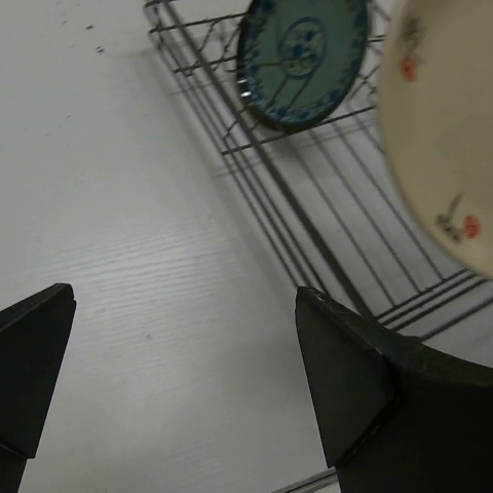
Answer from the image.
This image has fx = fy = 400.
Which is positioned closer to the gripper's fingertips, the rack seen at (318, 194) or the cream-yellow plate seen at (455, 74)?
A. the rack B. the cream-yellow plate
B
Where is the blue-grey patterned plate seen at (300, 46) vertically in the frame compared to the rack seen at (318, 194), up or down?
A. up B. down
A
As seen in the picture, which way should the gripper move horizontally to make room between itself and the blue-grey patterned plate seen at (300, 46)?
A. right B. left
B
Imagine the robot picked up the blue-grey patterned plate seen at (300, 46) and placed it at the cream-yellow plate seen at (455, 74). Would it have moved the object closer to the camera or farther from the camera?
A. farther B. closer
B
